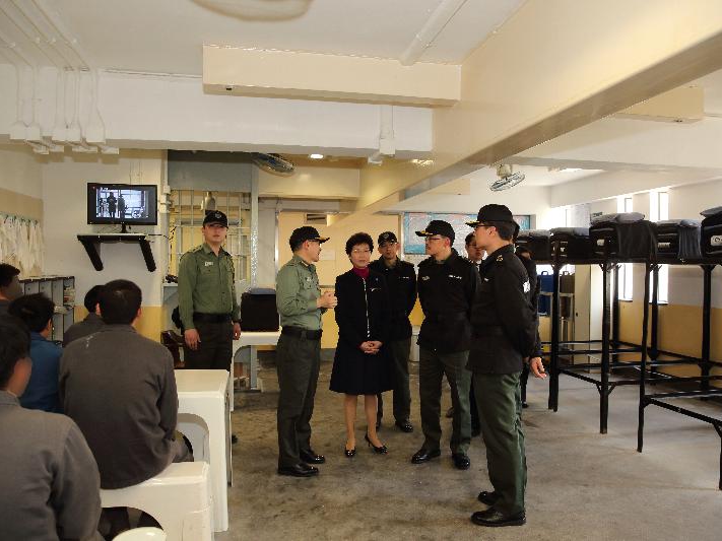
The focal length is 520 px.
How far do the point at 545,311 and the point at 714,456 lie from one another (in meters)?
4.19

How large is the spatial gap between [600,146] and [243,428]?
3796 mm

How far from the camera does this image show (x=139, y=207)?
5.23m

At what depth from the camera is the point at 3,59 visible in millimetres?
3385

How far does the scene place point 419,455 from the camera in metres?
3.71

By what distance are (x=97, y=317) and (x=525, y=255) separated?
3.51 m

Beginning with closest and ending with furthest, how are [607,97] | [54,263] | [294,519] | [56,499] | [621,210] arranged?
[56,499], [607,97], [294,519], [54,263], [621,210]

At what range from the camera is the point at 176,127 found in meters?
3.69

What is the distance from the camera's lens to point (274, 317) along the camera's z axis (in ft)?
17.5

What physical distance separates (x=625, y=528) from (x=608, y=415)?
7.89 ft

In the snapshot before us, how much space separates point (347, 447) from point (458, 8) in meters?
2.94

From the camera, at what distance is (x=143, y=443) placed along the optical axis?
208 centimetres

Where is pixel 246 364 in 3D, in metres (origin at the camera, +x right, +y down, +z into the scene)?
(-1.36, 1.12, 6.16)

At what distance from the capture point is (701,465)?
378 centimetres

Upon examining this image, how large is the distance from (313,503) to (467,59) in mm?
2939

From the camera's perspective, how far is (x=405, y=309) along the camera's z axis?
4343 millimetres

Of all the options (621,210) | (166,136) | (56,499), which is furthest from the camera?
(621,210)

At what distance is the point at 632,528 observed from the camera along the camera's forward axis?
2.85 m

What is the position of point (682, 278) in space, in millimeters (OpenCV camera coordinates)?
(3946, 99, 6411)

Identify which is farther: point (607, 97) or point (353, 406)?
point (353, 406)

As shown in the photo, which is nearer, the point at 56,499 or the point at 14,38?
the point at 56,499

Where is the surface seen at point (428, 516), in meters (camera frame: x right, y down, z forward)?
(0.38, 1.39, 2.94)

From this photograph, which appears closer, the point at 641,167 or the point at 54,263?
the point at 641,167
